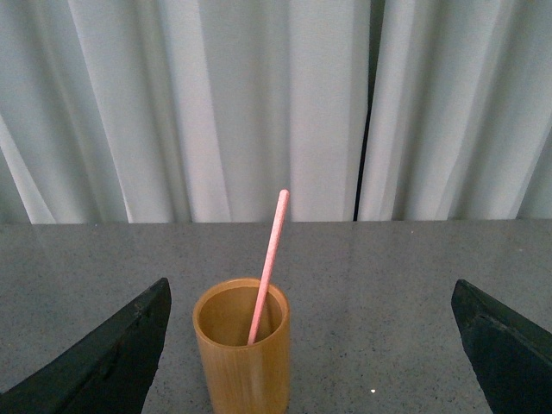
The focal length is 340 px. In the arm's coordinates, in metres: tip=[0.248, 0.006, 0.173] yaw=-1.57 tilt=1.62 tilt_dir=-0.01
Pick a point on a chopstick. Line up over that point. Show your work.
Chopstick: pixel (268, 265)
Where the gripper would land: below the image
Offset right in the image ≈ -0.018 m
Offset up in the image ≈ 0.176 m
Image right, in the arm's axes = (cos(yaw), sin(yaw)) = (cos(-1.57), sin(-1.57)) = (0.001, -1.000)
Image up, in the arm's axes = (-sin(yaw), cos(yaw)) = (1.000, 0.001)
Move = offset right · image right + offset up · image up = -0.018 · (0.001, -1.000) + 0.176 · (1.000, 0.001) = (0.176, 0.018) m
Target = tip + move = (0.248, 0.006) + (0.176, 0.018) = (0.424, 0.024) m
Distance to move = √(0.176² + 0.018²) = 0.177 m
Already lined up (within 0.02 m)? 0.177 ≥ 0.02, so no
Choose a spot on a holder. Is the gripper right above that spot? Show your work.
Holder: pixel (242, 355)
Where the gripper would land: below the image
Offset right in the image ≈ -0.038 m
Offset up in the image ≈ 0.106 m
Image right, in the arm's axes = (cos(yaw), sin(yaw)) = (cos(-1.57), sin(-1.57)) = (0.001, -1.000)
Image up, in the arm's axes = (-sin(yaw), cos(yaw)) = (1.000, 0.001)
Move = offset right · image right + offset up · image up = -0.038 · (0.001, -1.000) + 0.106 · (1.000, 0.001) = (0.106, 0.038) m
Target = tip + move = (0.248, 0.006) + (0.106, 0.038) = (0.354, 0.044) m
Distance to move = √(0.106² + 0.038²) = 0.113 m
Lined up (within 0.02 m)? 0.113 ≥ 0.02, so no
